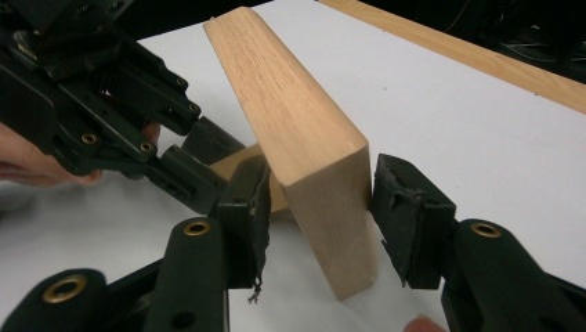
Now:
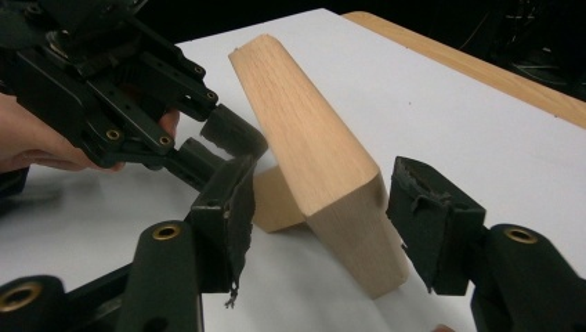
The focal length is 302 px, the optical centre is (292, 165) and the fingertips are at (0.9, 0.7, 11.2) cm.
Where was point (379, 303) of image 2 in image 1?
[349, 302]
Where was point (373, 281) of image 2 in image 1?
[343, 279]
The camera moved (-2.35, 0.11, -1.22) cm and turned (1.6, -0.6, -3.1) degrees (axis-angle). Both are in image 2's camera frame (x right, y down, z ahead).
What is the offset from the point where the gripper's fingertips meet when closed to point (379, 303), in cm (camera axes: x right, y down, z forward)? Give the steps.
Match in image 1: (349, 302)
Lens distortion: small
With the camera's turn undone = (349, 302) rotated by (-1.6, 0.6, 3.1) degrees = (345, 316)
Disparity in x = 345 - 379 = -34 px
Pixels from centre = 345 - 292 = 53 px
Depth = (focal length * move right - pixels from centre * move ahead) / disparity = (302 * (-2.35) - 53 * (-1.22)) / (-34) = (-709.7 - (-64.66)) / (-34) = -645.04 / (-34) = 19.0 cm
Right of the camera = (x - centre x) * depth / focal length = (379 - 292) * 19.0 / 302 = 5.5 cm
Down from the camera = (y - centre y) * depth / focal length = (303 - 165) * 19.0 / 302 = 8.7 cm
Offset = (right, down, depth) - fingertips = (5.5, 8.7, 19.0) - (0.9, 0.7, 11.2) = (4.6, 8.0, 7.8) cm
Would closing now pinch that exact spot? no
